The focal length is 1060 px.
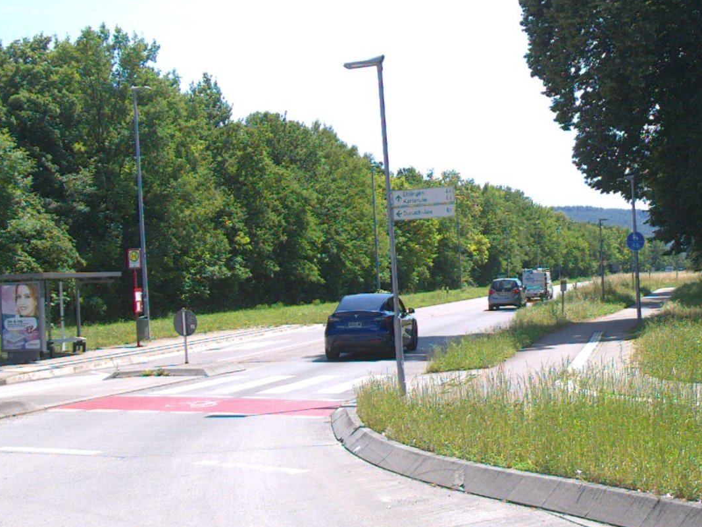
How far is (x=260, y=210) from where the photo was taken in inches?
2938

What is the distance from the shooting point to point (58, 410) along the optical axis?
16.9 m

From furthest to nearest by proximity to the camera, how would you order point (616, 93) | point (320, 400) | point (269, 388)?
point (616, 93) > point (269, 388) > point (320, 400)

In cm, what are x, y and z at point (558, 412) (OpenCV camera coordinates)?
(172, 118, 869)

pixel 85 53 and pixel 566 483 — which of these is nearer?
pixel 566 483

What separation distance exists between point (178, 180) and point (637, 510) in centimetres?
5750

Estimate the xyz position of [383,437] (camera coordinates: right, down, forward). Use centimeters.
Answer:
(33, 164, 1058)

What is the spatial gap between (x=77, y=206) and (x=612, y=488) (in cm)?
5142

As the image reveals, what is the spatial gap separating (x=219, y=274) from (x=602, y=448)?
6304cm

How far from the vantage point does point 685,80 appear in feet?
137

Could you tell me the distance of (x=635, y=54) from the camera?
3334cm

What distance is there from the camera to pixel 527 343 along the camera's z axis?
27118 mm

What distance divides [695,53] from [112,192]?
116 ft

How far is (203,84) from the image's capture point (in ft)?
248

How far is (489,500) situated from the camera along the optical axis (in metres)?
7.70

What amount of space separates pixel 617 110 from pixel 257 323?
20.0 m

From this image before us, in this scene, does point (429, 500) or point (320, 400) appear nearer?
point (429, 500)

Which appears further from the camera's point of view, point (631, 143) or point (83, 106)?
point (83, 106)

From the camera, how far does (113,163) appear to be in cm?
5712

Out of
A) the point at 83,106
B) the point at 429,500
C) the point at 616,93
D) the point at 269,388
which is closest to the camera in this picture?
the point at 429,500

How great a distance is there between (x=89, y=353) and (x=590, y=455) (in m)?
27.8

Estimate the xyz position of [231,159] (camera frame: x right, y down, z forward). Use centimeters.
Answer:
(-811, -672, 7387)

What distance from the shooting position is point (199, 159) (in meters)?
62.8
